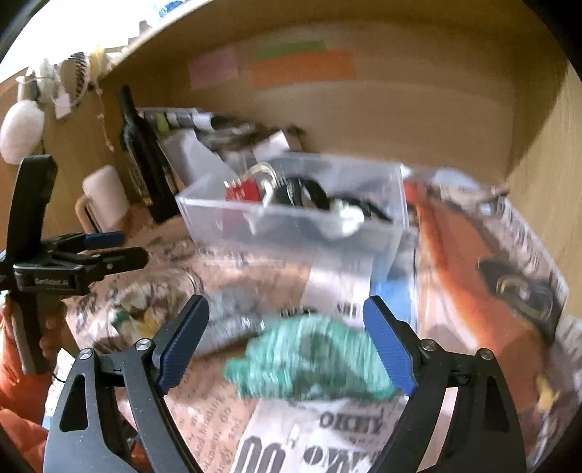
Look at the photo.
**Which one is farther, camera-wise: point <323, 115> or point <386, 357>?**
point <323, 115>

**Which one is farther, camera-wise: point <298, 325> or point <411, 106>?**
point <411, 106>

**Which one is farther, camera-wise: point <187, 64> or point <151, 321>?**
point <187, 64>

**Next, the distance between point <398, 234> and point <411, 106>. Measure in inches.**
11.3

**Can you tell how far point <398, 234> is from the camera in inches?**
6.8

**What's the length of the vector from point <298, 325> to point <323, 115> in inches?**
14.9

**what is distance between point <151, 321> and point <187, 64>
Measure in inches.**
22.2

